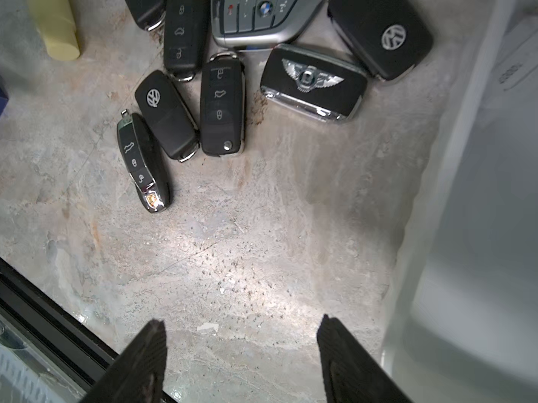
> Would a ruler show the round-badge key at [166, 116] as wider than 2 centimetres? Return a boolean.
true
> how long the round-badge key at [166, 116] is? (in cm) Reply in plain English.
Somewhere around 7.3 centimetres.
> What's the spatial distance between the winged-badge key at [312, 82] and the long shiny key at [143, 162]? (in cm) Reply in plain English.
Best guess: 14.3 centimetres.
